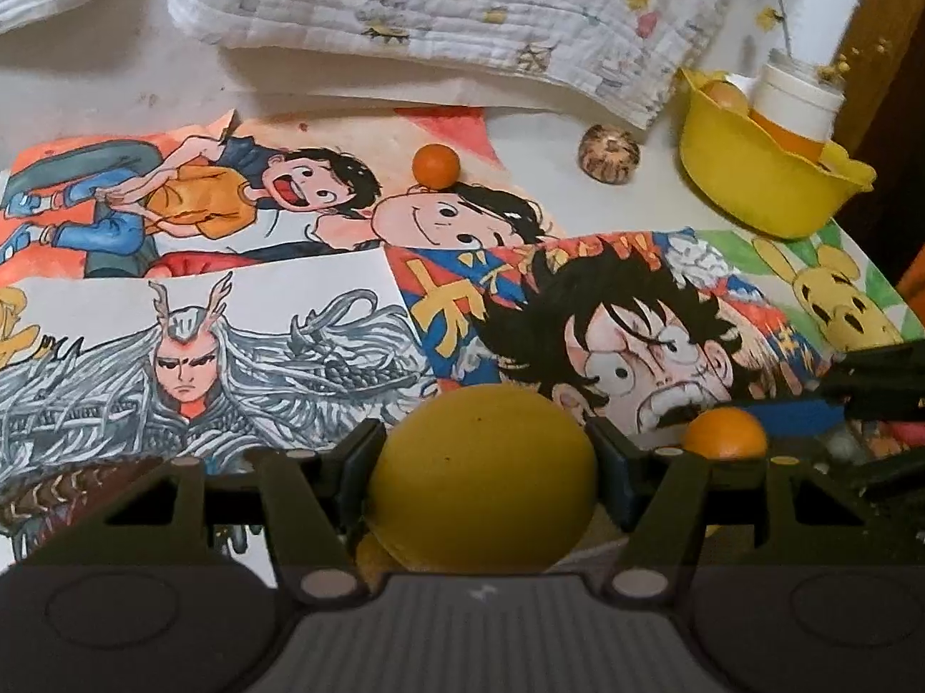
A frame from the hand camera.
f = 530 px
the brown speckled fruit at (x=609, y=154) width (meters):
0.052
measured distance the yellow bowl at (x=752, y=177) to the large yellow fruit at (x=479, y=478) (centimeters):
40.0
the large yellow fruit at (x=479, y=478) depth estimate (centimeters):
11.3
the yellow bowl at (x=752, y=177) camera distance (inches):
16.0
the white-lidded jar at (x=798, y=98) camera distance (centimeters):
37.8
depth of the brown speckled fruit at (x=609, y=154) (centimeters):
41.9
